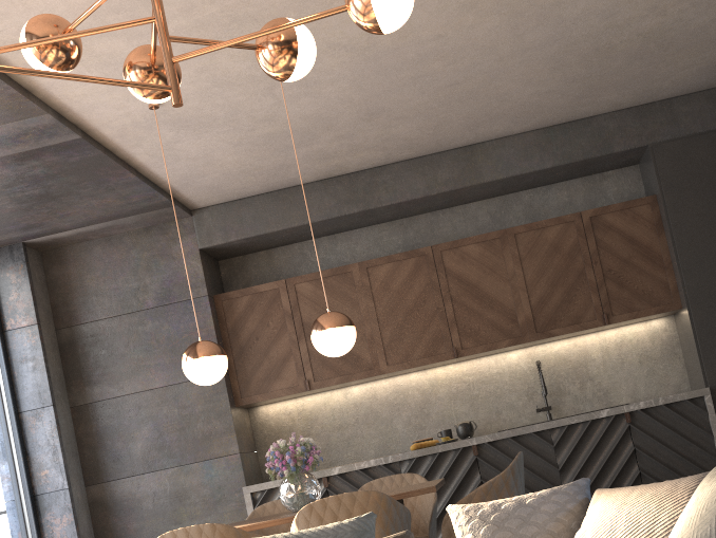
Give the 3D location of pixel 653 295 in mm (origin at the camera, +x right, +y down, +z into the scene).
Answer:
(2159, 186, 6726)

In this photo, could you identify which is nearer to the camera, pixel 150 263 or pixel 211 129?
pixel 211 129

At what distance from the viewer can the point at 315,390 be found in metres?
7.04

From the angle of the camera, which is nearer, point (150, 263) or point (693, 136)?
point (693, 136)

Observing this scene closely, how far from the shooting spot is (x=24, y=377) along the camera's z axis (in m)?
6.81

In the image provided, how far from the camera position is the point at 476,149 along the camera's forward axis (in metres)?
6.96

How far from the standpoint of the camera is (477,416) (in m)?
7.09

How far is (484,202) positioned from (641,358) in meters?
1.72

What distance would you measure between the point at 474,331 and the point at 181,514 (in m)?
2.55

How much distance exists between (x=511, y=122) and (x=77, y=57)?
13.0 feet

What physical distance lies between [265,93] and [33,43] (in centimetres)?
260

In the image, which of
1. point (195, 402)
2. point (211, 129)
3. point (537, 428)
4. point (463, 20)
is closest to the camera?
point (463, 20)

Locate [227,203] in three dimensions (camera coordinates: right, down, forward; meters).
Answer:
(-0.97, -0.48, 7.17)

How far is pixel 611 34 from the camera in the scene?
5506 millimetres

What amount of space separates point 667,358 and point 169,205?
3.86 m

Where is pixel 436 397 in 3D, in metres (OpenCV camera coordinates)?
(0.61, 1.00, 7.17)

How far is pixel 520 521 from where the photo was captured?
3.00 m

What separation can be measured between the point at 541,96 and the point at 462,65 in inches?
38.2

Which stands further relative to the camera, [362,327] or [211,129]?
[362,327]

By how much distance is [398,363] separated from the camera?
22.7 feet

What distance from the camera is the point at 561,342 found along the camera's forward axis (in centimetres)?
710

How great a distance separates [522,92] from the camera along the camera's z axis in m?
6.14

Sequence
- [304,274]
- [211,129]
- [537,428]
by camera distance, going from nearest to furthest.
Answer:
1. [211,129]
2. [537,428]
3. [304,274]
